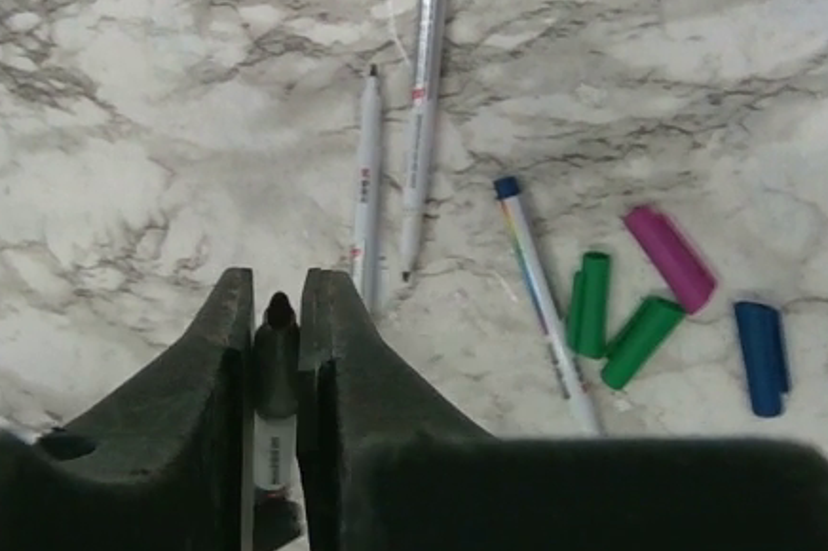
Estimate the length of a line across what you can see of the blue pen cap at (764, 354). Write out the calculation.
Physical span: about 4.1 cm
Opposite edges: (755, 303), (775, 415)
Apparent span = sqrt((775 - 755)^2 + (415 - 303)^2) = 114 px
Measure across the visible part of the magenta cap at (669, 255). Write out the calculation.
Physical span: about 4.0 cm
Opposite edges: (634, 210), (705, 301)
Apparent span = sqrt((705 - 634)^2 + (301 - 210)^2) = 115 px
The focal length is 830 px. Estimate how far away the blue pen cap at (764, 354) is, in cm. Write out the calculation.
Depth = focal length * physical span / apparent span = 830 * 4.1 / 114 = 29.9 cm
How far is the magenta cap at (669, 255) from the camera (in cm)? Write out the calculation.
Depth = focal length * physical span / apparent span = 830 * 4.0 / 115 = 28.9 cm
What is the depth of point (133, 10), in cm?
40.5
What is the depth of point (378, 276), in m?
0.367
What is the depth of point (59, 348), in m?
0.485
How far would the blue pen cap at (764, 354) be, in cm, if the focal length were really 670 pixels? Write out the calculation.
Depth = focal length * physical span / apparent span = 670 * 4.1 / 114 = 24.1 cm
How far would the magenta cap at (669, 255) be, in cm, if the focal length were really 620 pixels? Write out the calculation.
Depth = focal length * physical span / apparent span = 620 * 4.0 / 115 = 21.6 cm
